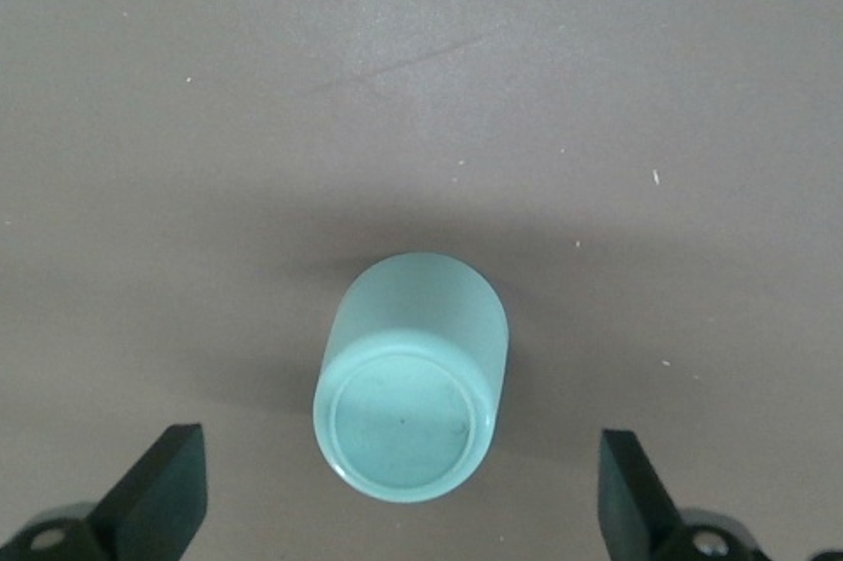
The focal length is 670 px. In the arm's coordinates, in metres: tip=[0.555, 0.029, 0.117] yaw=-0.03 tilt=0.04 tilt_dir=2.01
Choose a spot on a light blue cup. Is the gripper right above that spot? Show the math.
Light blue cup: at (407, 393)
Going straight down, the gripper lands at: (418, 390)
Error right in the picture: about -0.003 m
Error up in the picture: about -0.001 m
Picture right, in the arm's axes = (cos(yaw), sin(yaw)) = (cos(-0.03), sin(-0.03)) = (1.000, -0.030)
Picture up, in the arm's axes = (-sin(yaw), cos(yaw)) = (0.030, 1.000)
Move = error right * picture right + error up * picture up = -0.003 * (1.000, -0.030) + (-0.001) * (0.030, 1.000) = (-0.003, -0.001) m
Target = tip + move = (0.555, 0.029) + (-0.003, -0.001) = (0.552, 0.028) m
Distance to move = sqrt((-0.003)^2 + (-0.001)^2) = 0.003 m
Lined up (within 0.02 m)? 0.003 < 0.02, so yes
